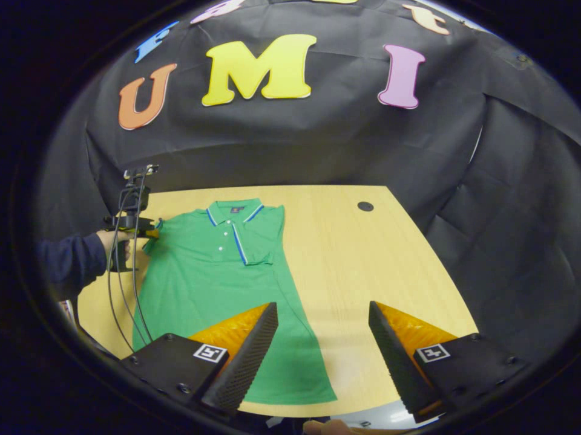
How far do you reckon the spot at (x=389, y=154) is from the spot at (x=215, y=241), in centimetres? Number only.
65.7
What's the camera depth reading for the spot at (x=215, y=241), in centimetres? Number only.
47.6
Is the spot at (x=311, y=227) farther from the camera than the spot at (x=227, y=167), or is it the other way around?
spot at (x=227, y=167)
